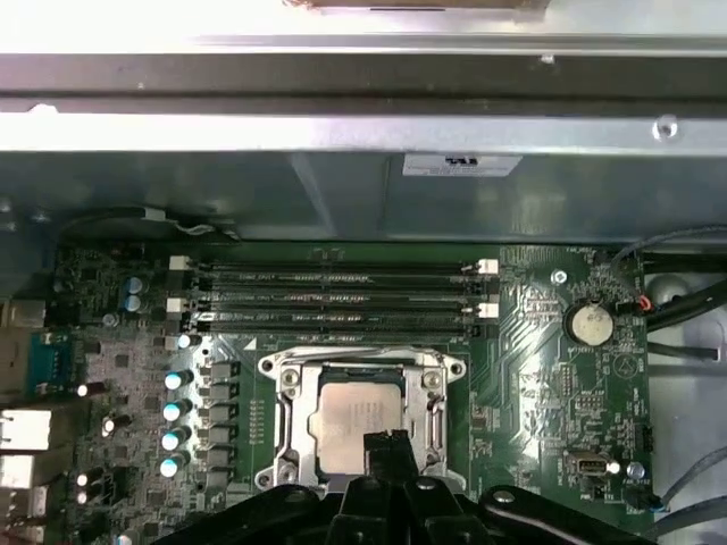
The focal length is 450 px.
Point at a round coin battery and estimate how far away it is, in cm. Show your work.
Position in the image: (591, 325)
Opposite edges: (565, 325), (613, 325)
Apparent span = 613 - 565 = 48 px
Actual span ≈ 2.3 cm
Distance from the camera = focal length * actual span / apparent span = 450 * 2.3 / 48 = 21.6 cm
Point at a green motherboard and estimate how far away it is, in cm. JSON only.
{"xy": [545, 376], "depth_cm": 22.3}
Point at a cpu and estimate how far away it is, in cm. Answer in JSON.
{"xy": [361, 419], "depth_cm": 21.5}
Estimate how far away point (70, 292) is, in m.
0.231
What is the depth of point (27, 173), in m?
0.137
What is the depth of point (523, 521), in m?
0.100
